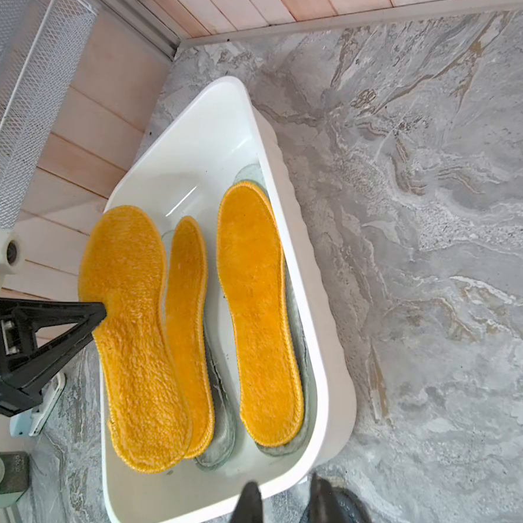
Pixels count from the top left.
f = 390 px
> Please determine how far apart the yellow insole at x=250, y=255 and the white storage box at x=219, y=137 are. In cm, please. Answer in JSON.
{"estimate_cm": 14.5}
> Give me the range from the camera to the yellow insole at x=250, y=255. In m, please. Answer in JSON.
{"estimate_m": 0.365}
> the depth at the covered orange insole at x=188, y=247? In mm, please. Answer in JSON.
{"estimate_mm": 426}
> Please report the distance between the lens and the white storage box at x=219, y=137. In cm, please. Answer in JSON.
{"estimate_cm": 43.1}
